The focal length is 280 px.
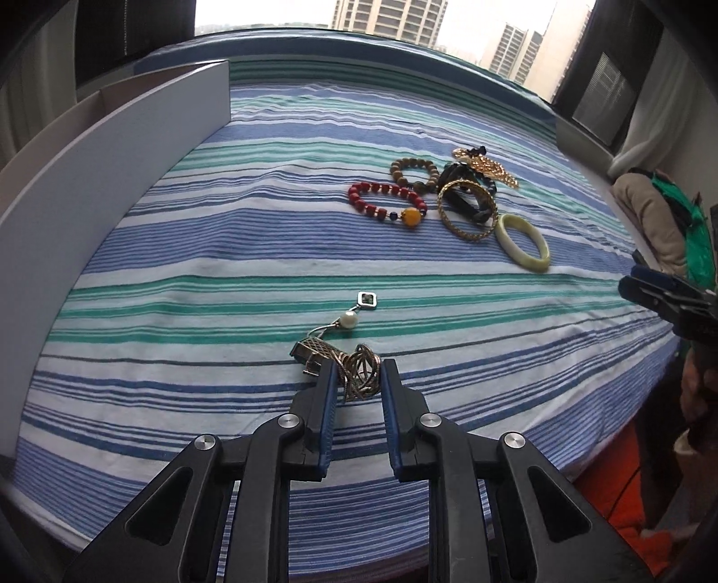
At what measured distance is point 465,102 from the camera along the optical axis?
0.56m

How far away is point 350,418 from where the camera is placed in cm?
14.7

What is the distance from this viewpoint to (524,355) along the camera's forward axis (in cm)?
19.0

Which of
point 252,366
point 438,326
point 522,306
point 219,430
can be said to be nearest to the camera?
point 219,430

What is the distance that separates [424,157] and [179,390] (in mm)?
374

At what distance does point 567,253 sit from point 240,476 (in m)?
0.41

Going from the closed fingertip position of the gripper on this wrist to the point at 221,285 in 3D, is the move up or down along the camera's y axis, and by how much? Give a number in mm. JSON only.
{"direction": "up", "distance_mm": 44}

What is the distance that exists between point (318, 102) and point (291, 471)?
517 mm

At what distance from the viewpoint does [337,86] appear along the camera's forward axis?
46.8cm

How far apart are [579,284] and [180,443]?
0.42 m

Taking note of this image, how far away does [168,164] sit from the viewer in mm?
230

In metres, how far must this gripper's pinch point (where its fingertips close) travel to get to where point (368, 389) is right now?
0.01

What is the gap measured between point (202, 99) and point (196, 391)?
32.5cm

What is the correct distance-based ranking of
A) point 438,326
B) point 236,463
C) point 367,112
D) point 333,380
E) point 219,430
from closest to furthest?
point 236,463, point 333,380, point 219,430, point 438,326, point 367,112

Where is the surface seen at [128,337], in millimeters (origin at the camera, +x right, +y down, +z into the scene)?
(-153, 26, 138)

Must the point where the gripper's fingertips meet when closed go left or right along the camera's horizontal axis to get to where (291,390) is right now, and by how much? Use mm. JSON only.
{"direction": "left", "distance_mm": 37}

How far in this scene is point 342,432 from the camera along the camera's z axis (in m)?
0.14

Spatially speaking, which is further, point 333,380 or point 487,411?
point 487,411

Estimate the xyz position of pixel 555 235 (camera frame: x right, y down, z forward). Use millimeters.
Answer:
(277, -89, 305)

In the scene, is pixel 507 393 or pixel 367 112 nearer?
pixel 507 393

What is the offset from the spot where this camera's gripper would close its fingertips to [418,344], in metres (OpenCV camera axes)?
(0.042, -0.004, 0.051)

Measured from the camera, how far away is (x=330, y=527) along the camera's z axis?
4.29 inches

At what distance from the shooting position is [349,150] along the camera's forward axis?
305 mm

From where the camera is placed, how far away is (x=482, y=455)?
0.206 feet

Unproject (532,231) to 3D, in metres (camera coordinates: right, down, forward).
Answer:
(0.215, -0.082, 0.280)

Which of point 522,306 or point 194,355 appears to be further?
point 522,306

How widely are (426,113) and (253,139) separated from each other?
1.230 feet
